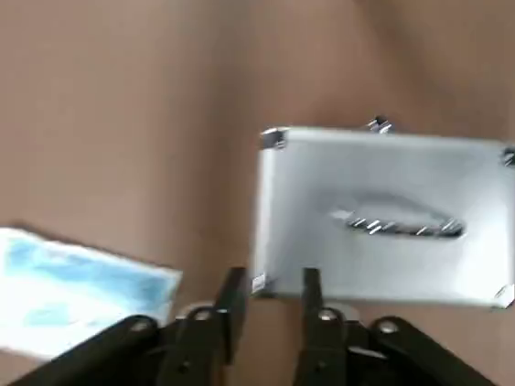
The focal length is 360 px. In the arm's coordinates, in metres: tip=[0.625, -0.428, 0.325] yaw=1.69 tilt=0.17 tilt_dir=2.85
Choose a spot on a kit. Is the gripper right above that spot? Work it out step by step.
Kit: at (389, 212)
Spot straight below the gripper: (275, 229)
Gap right in the image ≈ 0.113 m
Gap up in the image ≈ 0.015 m
Image right, in the arm's axes = (cos(yaw), sin(yaw)) = (cos(1.69), sin(1.69)) = (-0.119, 0.993)
Image up, in the arm's axes = (-sin(yaw), cos(yaw)) = (-0.993, -0.119)
Move = gap right * image right + gap up * image up = 0.113 * (-0.119, 0.993) + 0.015 * (-0.993, -0.119) = (-0.028, 0.110) m
Goal = tip + move = (0.625, -0.428) + (-0.028, 0.110) = (0.597, -0.318) m
Distance to move = sqrt((-0.028)^2 + 0.110^2) = 0.114 m
Lined up (within 0.02 m)? 0.114 >= 0.02, so no
